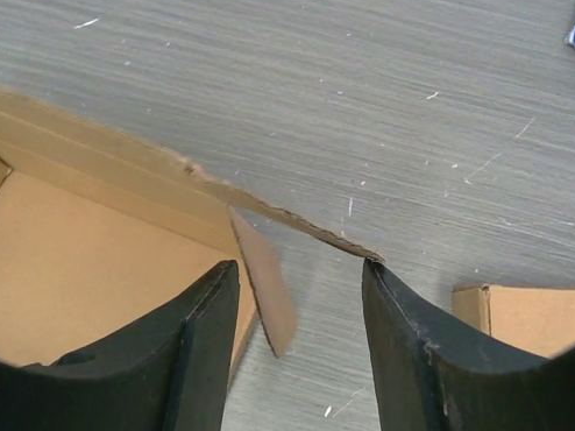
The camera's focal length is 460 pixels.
Along where the gripper points, the separation between its tips and the cardboard @ (538, 320) is 6.8 centimetres.
The left/right gap between the gripper fingers and the cardboard @ (538, 320) measures 17.1 centimetres to the right.
